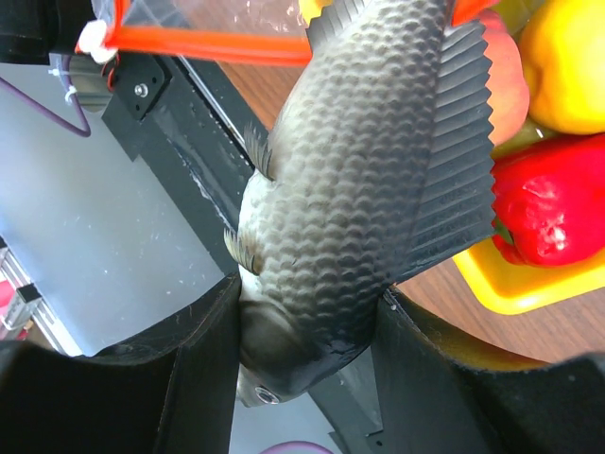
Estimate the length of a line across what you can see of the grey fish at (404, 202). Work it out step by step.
True span ≈ 7.6 cm
Opposite edges: (242, 202), (492, 202)
Span in the image = 492 - 242 = 250 px
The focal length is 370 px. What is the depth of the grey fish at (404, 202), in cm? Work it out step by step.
Depth = focal length · true span / span in the image = 370 · 7.6 / 250 = 11.2 cm
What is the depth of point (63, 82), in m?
0.443
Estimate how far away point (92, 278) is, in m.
0.546
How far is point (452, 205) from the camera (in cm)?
11.0
